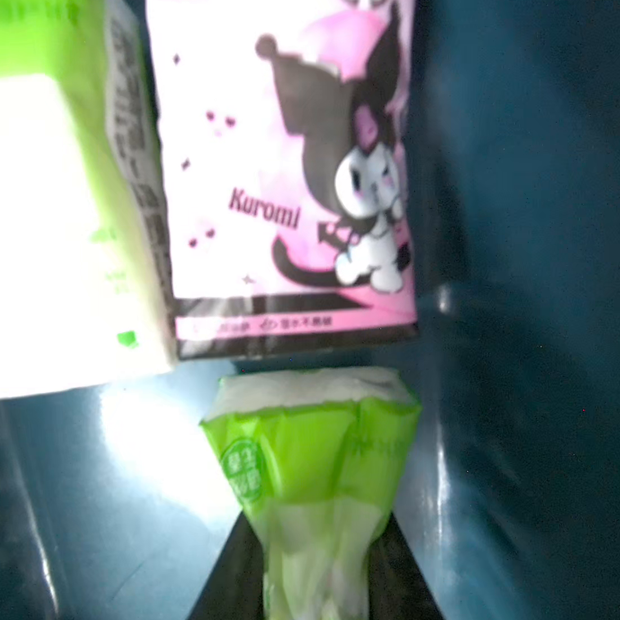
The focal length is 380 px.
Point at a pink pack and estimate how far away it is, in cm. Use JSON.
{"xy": [279, 38], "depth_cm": 6.6}
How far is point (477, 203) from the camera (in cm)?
9.2
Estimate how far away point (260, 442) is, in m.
0.074
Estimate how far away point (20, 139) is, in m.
0.066
